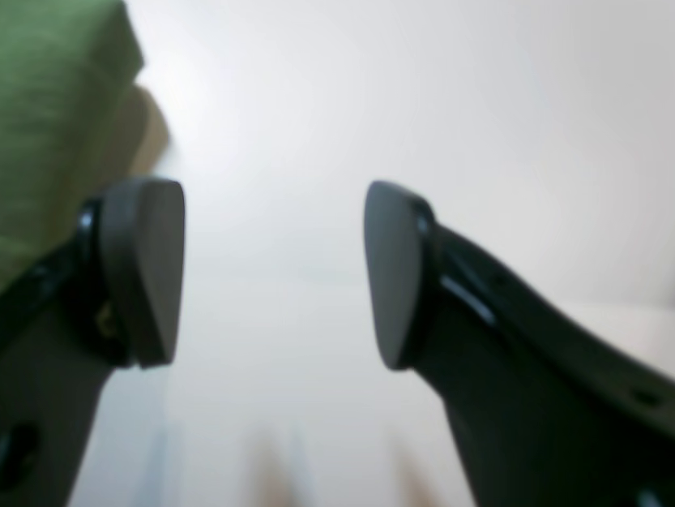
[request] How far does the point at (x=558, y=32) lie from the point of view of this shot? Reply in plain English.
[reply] Along the camera's viewing axis, the point at (x=558, y=32) is 26.7 centimetres out.
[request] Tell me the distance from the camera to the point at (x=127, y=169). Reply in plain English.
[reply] The point at (x=127, y=169) is at a depth of 20.3 centimetres.
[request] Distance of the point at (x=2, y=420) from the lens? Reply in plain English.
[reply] The point at (x=2, y=420) lies at roughly 5.6 centimetres from the camera.
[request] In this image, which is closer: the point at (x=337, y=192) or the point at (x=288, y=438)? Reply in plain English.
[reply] Between the point at (x=337, y=192) and the point at (x=288, y=438), the one that comes first in depth is the point at (x=288, y=438).
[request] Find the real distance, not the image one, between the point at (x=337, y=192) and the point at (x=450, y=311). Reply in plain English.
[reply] Taking depth into account, the point at (x=337, y=192) and the point at (x=450, y=311) are 14.7 centimetres apart.
